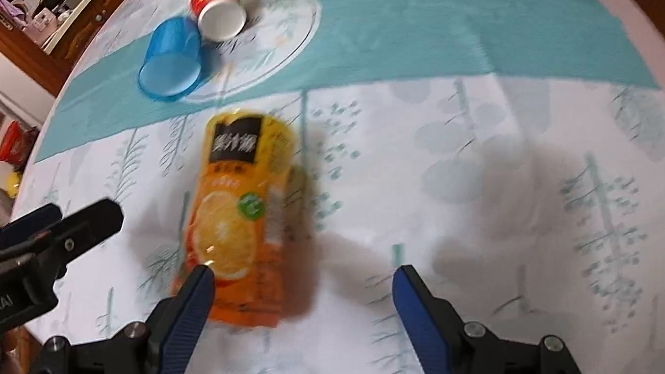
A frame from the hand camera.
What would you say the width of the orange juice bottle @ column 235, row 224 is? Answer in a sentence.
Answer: The span of the orange juice bottle @ column 235, row 224 from edge to edge is 5.2 centimeters.
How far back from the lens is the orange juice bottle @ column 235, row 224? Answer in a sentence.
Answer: The orange juice bottle @ column 235, row 224 lies at roughly 14.8 centimeters from the camera.
